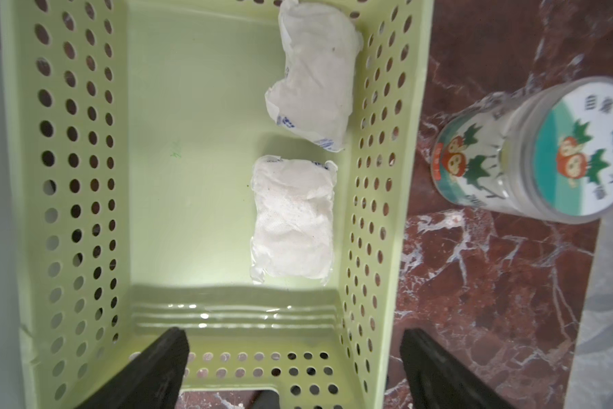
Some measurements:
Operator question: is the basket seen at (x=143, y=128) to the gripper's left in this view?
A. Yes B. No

A. Yes

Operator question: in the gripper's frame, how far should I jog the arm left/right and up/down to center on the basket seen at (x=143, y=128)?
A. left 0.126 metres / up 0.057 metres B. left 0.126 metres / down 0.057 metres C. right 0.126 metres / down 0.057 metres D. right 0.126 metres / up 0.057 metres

A. left 0.126 metres / up 0.057 metres

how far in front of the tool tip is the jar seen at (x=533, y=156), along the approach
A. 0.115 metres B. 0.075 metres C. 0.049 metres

B. 0.075 metres

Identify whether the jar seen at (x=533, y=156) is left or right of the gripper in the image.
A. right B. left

A. right

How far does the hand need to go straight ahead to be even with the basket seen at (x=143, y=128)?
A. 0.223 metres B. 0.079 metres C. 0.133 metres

C. 0.133 metres

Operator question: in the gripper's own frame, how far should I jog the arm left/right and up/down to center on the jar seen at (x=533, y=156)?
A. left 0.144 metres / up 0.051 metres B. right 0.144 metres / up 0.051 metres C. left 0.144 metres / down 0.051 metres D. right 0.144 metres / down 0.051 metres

B. right 0.144 metres / up 0.051 metres

